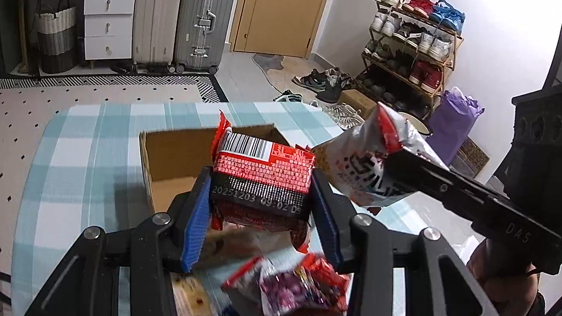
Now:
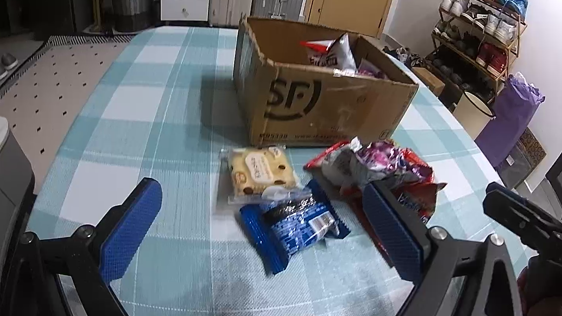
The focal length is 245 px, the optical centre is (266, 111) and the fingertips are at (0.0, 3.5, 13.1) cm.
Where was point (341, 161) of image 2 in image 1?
[253, 286]
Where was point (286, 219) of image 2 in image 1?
out of view
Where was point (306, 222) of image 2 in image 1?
out of view
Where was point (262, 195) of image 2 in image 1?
out of view
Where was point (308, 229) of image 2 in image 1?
out of view
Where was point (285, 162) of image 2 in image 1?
[202, 295]
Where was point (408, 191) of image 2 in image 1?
[317, 314]
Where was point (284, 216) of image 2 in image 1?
out of view
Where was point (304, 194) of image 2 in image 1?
out of view
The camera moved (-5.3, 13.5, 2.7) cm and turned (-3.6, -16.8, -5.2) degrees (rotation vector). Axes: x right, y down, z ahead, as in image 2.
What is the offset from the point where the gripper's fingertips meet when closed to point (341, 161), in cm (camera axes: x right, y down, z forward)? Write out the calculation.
Same point in image 1: (253, 286)
Lens distortion: too large to triangulate
Estimated depth ~ 26.3 cm
Right of the camera ~ 8.5 cm
Down from the camera ~ 5.7 cm
Offset = (right, down, depth) - fingertips = (8.5, 5.7, 26.3) - (0.0, 3.5, 13.1) = (8.5, 2.2, 13.2) cm
Between the fingers? no
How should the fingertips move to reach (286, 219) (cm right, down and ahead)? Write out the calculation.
Same point in image 1: out of view, so can't triangulate
Estimated depth ~ 19.9 cm
Right of the camera ~ 1.8 cm
Down from the camera ~ 9.5 cm
Offset = (right, down, depth) - fingertips = (1.8, 9.5, 19.9) - (0.0, 3.5, 13.1) = (1.8, 6.0, 6.8) cm
Between the fingers? no
